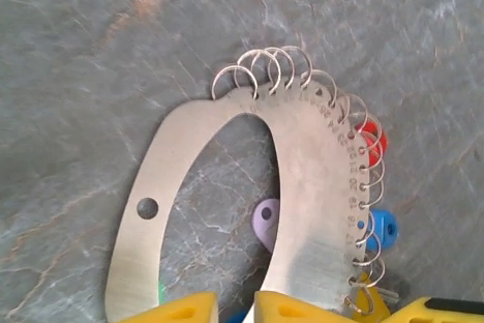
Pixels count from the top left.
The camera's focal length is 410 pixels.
If the red tag located at (369, 139) were slid right in the camera's view with the gripper held still, would the two get closer?
Answer:
no
With the camera turned upside down around its lens axis, which side of the blue tag located at (383, 226) would the lilac tag located at (266, 222) be on, right or left?
Answer:
right
Which way, left or right, would I slide the gripper in a photo edit to move it toward the red tag located at (369, 139)?
Answer:
right
If the picture were rotated 90 degrees to the right, would the blue tag located at (383, 226) sit above or below the lilac tag located at (266, 222)?
Answer:
below
